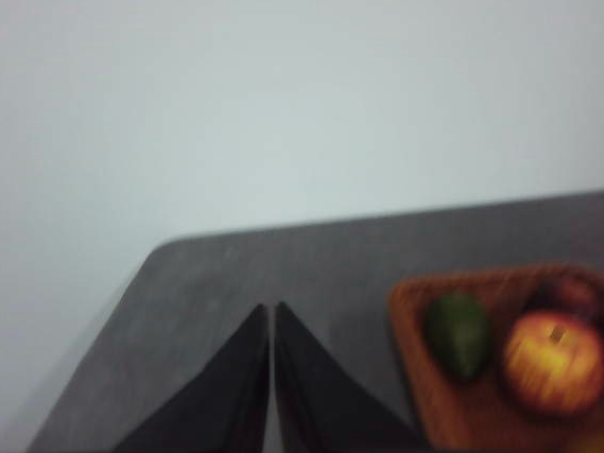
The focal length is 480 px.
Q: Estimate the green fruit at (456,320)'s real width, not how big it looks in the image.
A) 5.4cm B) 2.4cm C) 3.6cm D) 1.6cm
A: A
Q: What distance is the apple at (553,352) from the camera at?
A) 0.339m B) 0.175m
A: A
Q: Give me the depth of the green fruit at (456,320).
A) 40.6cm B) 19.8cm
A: A
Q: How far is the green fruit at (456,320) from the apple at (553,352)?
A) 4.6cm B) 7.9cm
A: B
